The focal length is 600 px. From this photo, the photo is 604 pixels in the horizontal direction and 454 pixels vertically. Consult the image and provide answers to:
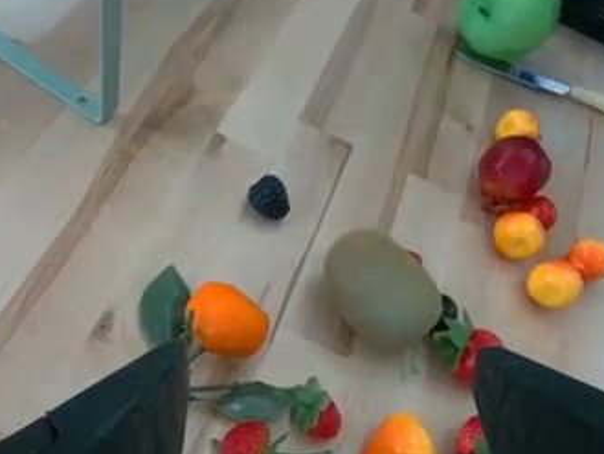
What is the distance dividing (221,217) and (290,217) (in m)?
0.04

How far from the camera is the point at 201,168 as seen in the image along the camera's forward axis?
0.38m

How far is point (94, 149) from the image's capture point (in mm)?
358

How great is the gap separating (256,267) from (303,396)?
0.08 m

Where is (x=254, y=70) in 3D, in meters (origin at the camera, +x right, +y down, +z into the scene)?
(-0.035, -0.112, 0.436)

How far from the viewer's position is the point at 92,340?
29.5cm

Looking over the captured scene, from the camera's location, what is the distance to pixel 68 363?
0.28 metres

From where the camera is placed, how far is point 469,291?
15.12 inches

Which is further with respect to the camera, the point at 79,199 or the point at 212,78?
the point at 212,78

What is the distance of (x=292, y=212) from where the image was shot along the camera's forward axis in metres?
0.38

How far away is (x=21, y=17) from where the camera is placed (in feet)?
1.31

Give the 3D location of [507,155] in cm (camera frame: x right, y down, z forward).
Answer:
(14.0, -4.8, 41.4)

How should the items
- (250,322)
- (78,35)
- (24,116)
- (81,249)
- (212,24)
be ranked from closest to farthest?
(250,322), (81,249), (24,116), (78,35), (212,24)

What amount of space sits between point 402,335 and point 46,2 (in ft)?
1.08

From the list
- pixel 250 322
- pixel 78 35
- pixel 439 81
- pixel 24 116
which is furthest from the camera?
pixel 439 81

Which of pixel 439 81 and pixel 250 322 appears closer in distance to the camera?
pixel 250 322

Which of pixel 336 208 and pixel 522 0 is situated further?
pixel 522 0

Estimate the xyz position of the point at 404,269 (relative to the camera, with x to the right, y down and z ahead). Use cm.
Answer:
(5.6, 2.4, 33.1)

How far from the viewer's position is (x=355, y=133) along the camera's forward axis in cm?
43.3

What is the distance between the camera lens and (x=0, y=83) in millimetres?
365

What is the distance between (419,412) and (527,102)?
307 millimetres

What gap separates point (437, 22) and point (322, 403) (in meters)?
0.38

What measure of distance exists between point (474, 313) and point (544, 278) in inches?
1.98
